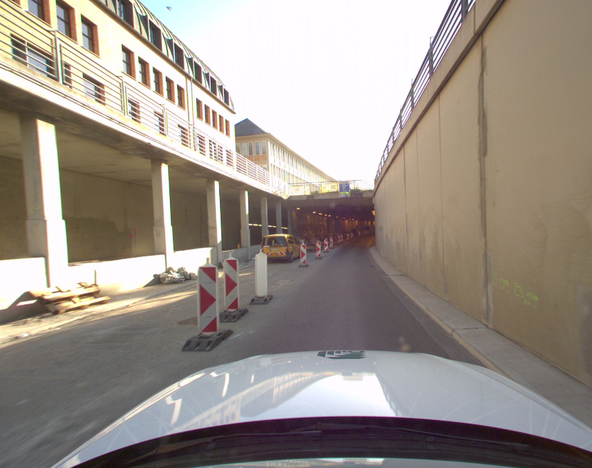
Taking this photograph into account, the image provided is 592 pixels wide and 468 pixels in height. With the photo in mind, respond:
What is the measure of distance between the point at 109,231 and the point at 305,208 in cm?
2113

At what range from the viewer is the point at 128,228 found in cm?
1641

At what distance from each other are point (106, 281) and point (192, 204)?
14.2m

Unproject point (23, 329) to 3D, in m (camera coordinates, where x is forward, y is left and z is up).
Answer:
(5.85, 4.72, -1.68)

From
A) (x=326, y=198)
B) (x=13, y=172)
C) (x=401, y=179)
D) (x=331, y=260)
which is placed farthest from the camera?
(x=326, y=198)

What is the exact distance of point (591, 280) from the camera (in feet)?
7.38

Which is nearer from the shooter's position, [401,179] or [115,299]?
[115,299]

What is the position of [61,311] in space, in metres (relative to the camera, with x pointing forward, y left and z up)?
(6.78, 4.78, -1.61)

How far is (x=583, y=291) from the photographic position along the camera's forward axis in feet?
7.71

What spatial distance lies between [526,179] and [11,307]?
9211 millimetres

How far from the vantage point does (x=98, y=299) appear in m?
7.62

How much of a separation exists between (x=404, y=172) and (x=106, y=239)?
45.7ft

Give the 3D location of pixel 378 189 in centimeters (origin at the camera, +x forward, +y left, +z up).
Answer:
(2093, -623, 324)

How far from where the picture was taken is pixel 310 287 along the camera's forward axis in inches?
366

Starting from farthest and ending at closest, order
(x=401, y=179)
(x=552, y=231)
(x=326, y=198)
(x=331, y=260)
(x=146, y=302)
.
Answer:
(x=326, y=198)
(x=331, y=260)
(x=401, y=179)
(x=146, y=302)
(x=552, y=231)

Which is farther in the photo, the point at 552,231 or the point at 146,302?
the point at 146,302

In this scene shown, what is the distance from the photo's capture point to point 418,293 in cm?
694

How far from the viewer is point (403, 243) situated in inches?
425

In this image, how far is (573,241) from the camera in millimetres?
2443

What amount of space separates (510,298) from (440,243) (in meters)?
2.90

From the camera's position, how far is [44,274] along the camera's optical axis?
7217 millimetres

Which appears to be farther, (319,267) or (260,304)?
(319,267)

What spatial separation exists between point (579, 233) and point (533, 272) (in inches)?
31.8
